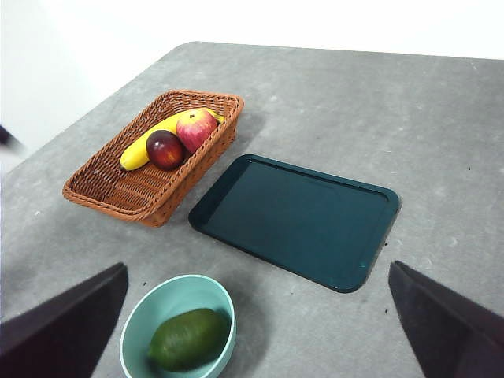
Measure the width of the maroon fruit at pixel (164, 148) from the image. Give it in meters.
0.060 meters
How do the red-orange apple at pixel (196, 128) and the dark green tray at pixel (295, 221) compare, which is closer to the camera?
the dark green tray
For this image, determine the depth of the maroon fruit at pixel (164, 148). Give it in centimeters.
57.3 centimeters
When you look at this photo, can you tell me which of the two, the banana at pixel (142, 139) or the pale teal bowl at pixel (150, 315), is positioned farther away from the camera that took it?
the banana
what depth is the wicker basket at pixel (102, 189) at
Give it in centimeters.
60.1 centimeters
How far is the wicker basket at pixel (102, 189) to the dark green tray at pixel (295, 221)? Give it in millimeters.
337 millimeters
